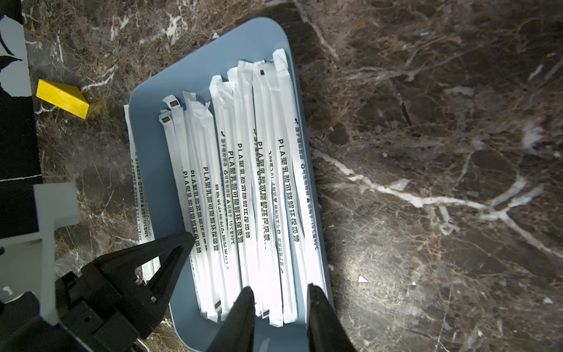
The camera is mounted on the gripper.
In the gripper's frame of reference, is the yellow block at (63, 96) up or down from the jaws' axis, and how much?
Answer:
up 2.4 inches
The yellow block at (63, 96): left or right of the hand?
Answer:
left
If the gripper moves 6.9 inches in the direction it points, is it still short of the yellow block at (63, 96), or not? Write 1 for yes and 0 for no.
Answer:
1
